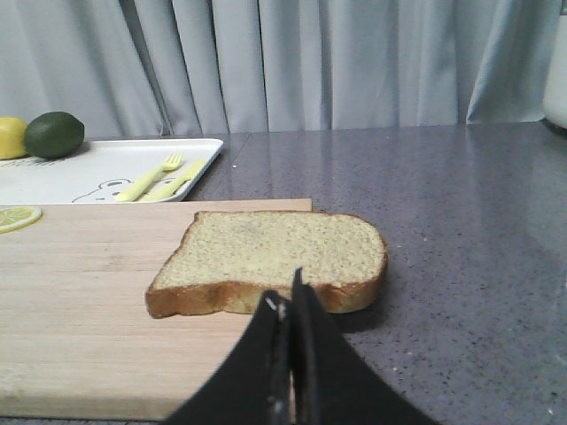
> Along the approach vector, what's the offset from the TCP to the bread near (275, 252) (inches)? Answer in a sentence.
Measured along the approach axis, the fingertips are short of the bread near (275, 252) by 6.0 inches.
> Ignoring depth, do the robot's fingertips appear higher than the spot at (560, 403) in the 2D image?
Yes.
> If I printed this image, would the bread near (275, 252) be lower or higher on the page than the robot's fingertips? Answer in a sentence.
The bread near (275, 252) is higher in the image.
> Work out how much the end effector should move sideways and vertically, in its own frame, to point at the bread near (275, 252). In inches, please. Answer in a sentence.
The sideways and vertical offset from the gripper's axis to the bread near (275, 252) is 0.3 inches left and 2.3 inches down.
